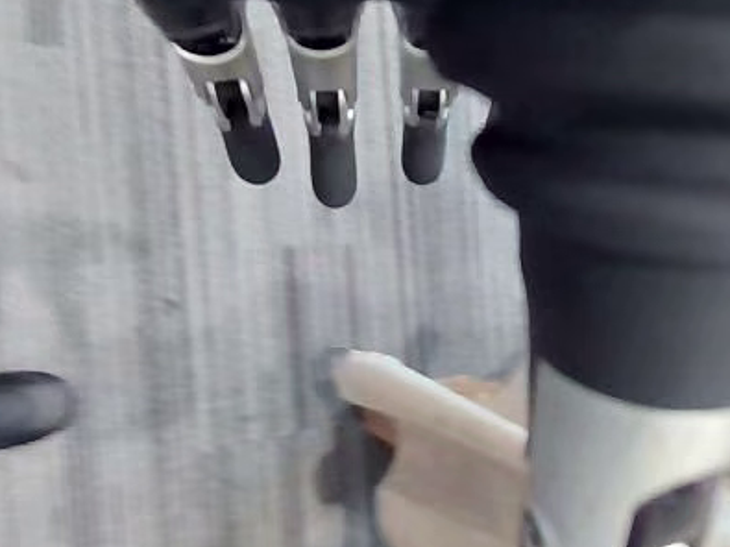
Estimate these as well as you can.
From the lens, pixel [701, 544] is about 0.070 m away.
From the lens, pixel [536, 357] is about 0.071 m away.
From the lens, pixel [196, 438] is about 0.590 m away.
